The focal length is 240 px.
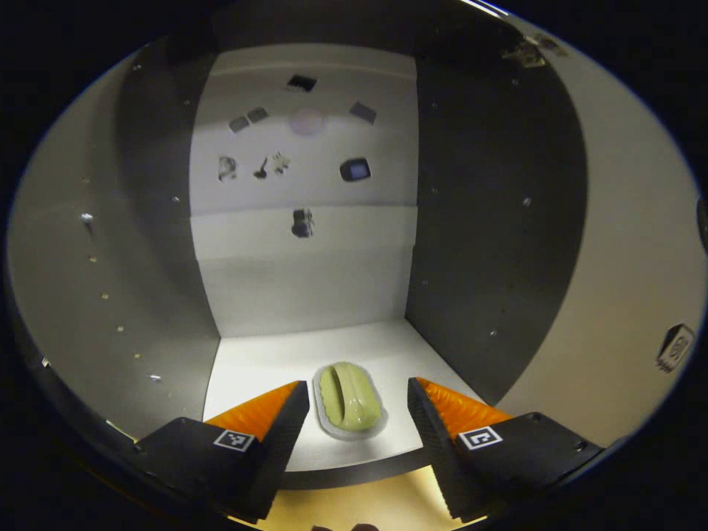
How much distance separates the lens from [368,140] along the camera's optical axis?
32.1 centimetres

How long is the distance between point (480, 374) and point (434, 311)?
0.14m

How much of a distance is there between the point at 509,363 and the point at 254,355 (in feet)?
1.17

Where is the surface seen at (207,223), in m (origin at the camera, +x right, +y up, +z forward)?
(-0.213, 0.071, 0.291)

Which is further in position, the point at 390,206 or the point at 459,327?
the point at 390,206

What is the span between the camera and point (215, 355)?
0.31m

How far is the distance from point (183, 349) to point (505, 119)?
0.46m

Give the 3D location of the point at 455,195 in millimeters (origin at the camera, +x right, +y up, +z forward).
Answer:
(133, 105, 277)

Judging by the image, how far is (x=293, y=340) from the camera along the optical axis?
38.0 centimetres

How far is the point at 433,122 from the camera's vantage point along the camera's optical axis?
287mm

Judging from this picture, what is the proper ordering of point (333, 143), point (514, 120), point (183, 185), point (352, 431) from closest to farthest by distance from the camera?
point (514, 120) → point (352, 431) → point (183, 185) → point (333, 143)

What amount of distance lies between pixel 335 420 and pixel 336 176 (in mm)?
369

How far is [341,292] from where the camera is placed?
398 millimetres

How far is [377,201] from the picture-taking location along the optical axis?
14.22 inches

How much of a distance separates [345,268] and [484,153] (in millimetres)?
281

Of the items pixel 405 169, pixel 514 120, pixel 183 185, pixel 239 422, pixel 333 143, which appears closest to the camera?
pixel 239 422

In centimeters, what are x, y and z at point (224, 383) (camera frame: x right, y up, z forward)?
(-18.4, -19.0, 25.7)

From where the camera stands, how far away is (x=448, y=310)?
1.029 ft

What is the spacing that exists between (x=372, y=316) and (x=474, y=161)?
34.5 centimetres

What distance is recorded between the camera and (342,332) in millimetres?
411

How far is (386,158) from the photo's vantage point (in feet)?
1.11

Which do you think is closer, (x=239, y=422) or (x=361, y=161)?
(x=239, y=422)

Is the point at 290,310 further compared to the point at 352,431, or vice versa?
the point at 290,310
